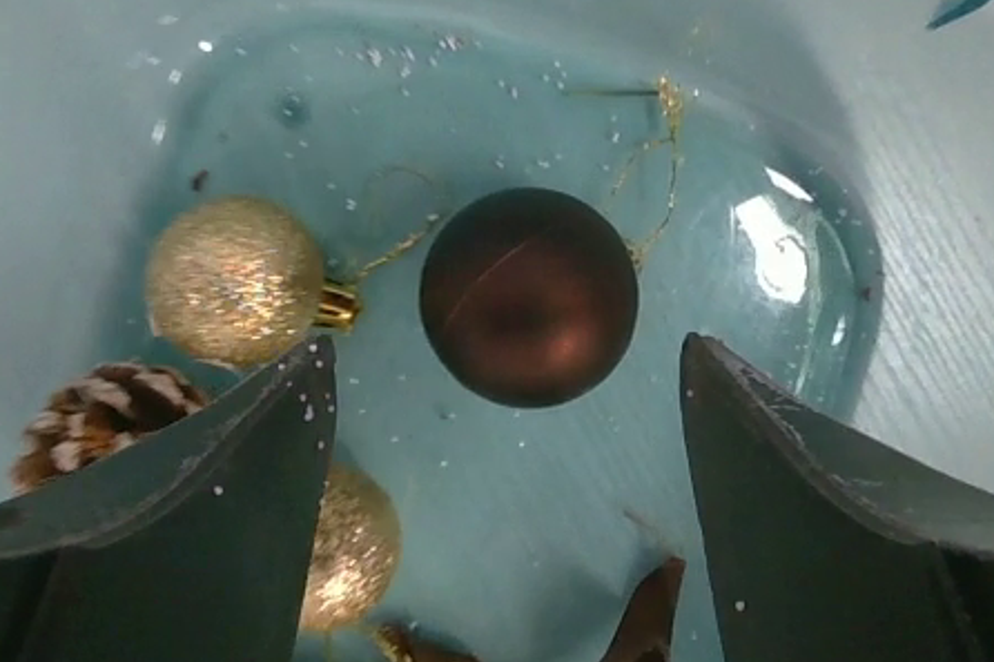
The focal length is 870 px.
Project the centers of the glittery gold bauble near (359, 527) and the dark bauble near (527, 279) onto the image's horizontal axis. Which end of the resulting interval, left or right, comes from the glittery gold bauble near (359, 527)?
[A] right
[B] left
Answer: [B]
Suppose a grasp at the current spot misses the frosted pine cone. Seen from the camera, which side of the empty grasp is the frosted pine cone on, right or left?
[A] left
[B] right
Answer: [A]
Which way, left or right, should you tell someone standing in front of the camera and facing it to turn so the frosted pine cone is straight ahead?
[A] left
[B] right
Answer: [B]
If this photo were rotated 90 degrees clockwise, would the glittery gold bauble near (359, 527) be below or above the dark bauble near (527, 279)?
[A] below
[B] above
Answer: [B]
